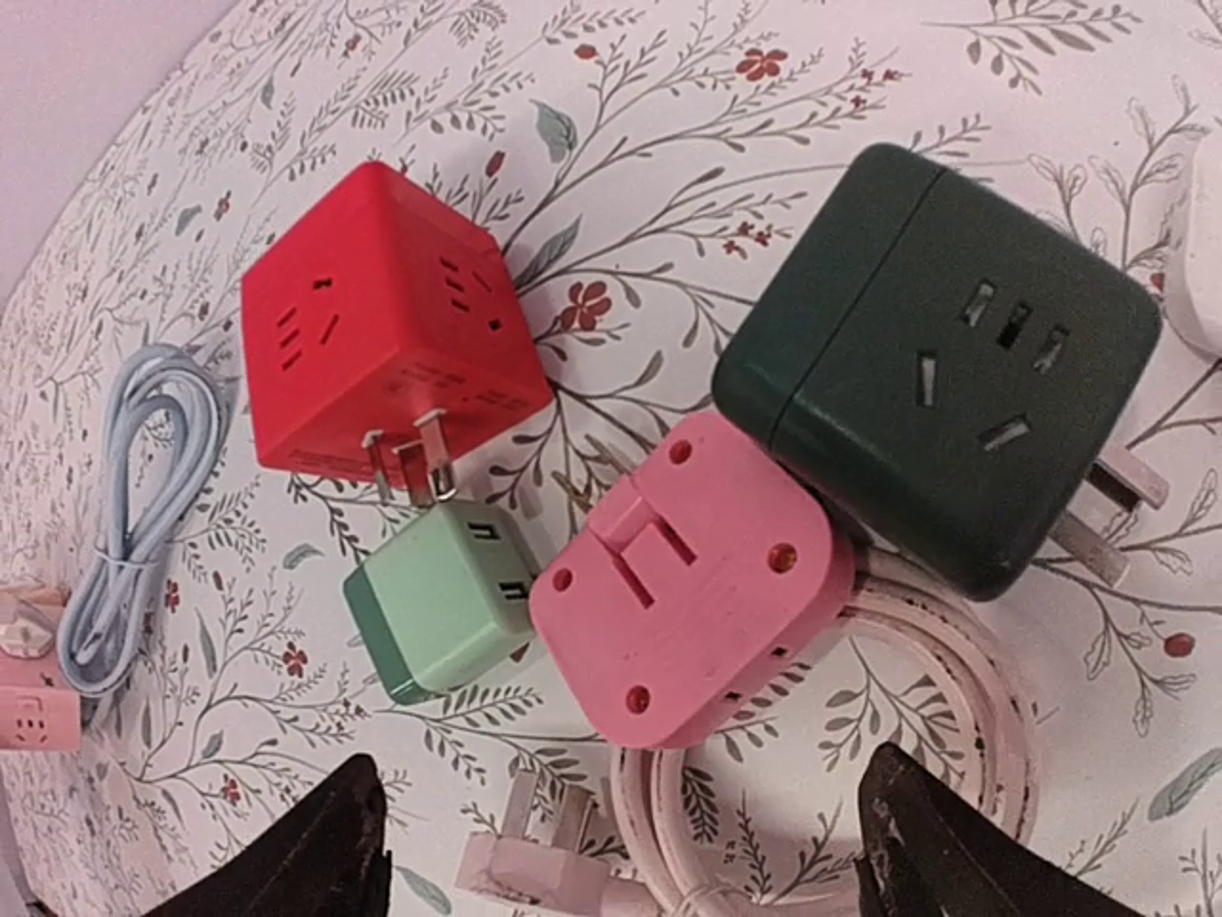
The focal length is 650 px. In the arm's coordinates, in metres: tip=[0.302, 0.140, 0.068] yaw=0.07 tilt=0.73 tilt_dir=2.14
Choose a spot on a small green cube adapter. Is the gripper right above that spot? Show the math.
Small green cube adapter: pixel (440, 597)
Going straight down, the gripper lands at: (677, 749)
Gap right in the image ≈ -0.061 m
Gap up in the image ≈ 0.030 m
Image right, in the arm's axes = (cos(yaw), sin(yaw)) = (cos(0.07), sin(0.07)) = (0.998, 0.070)
Image up, in the arm's axes = (-sin(yaw), cos(yaw)) = (-0.070, 0.998)
Move = gap right × image right + gap up × image up = -0.061 × (0.998, 0.070) + 0.030 × (-0.070, 0.998) = (-0.063, 0.026) m
New position = tip + move = (0.302, 0.140) + (-0.063, 0.026) = (0.239, 0.166) m
Distance to move = √((-0.063)² + 0.026²) = 0.068 m
Lined up (within 0.02 m)? 0.068 ≥ 0.02, so no
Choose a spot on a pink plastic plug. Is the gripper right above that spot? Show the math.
Pink plastic plug: pixel (707, 568)
Going straight down, the gripper lands at: (677, 749)
Gap right in the image ≈ 0.008 m
Gap up in the image ≈ 0.037 m
Image right, in the arm's axes = (cos(yaw), sin(yaw)) = (cos(0.07), sin(0.07)) = (0.998, 0.070)
Image up, in the arm's axes = (-sin(yaw), cos(yaw)) = (-0.070, 0.998)
Move = gap right × image right + gap up × image up = 0.008 × (0.998, 0.070) + 0.037 × (-0.070, 0.998) = (0.005, 0.037) m
New position = tip + move = (0.302, 0.140) + (0.005, 0.037) = (0.307, 0.177) m
Distance to move = √(0.005² + 0.037²) = 0.037 m
Lined up (within 0.02 m)? 0.037 ≥ 0.02, so no
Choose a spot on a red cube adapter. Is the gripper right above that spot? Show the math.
Red cube adapter: pixel (384, 323)
Going straight down, the gripper lands at: (677, 749)
Gap right in the image ≈ -0.051 m
Gap up in the image ≈ 0.087 m
Image right, in the arm's axes = (cos(yaw), sin(yaw)) = (cos(0.07), sin(0.07)) = (0.998, 0.070)
Image up, in the arm's axes = (-sin(yaw), cos(yaw)) = (-0.070, 0.998)
Move = gap right × image right + gap up × image up = -0.051 × (0.998, 0.070) + 0.087 × (-0.070, 0.998) = (-0.057, 0.083) m
New position = tip + move = (0.302, 0.140) + (-0.057, 0.083) = (0.245, 0.223) m
Distance to move = √((-0.057)² + 0.083²) = 0.101 m
Lined up (within 0.02 m)? 0.101 ≥ 0.02, so no
